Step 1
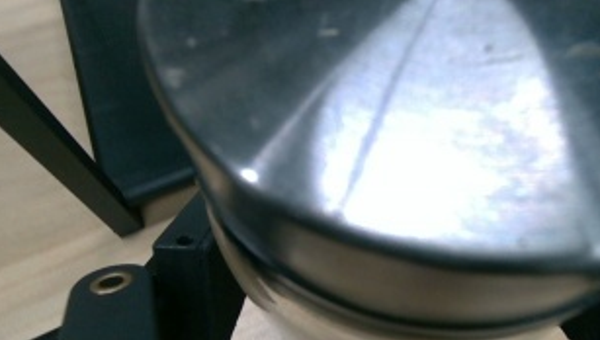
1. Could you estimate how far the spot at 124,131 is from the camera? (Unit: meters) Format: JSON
{"answer_m": 0.165}
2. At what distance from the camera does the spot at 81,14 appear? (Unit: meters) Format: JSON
{"answer_m": 0.210}
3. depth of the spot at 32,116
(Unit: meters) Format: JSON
{"answer_m": 0.099}
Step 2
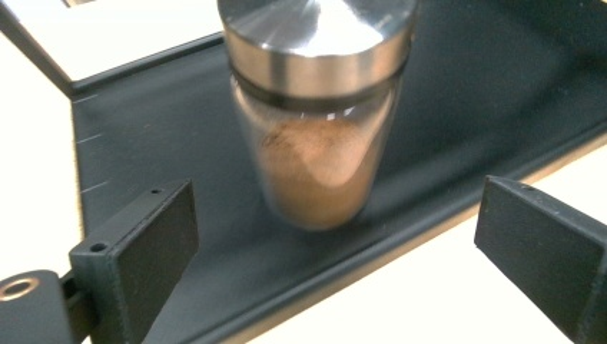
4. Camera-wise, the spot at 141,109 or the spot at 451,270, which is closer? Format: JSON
{"answer": "spot at 451,270"}
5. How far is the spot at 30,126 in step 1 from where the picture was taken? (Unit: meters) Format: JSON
{"answer_m": 0.100}
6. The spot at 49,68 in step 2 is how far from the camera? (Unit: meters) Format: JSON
{"answer_m": 0.210}
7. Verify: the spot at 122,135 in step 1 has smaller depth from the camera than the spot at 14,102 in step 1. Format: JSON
{"answer": false}
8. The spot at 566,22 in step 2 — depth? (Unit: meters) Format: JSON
{"answer_m": 0.223}
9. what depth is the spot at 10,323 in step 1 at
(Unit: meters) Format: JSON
{"answer_m": 0.133}
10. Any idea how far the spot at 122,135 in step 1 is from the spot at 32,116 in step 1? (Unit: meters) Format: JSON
{"answer_m": 0.065}
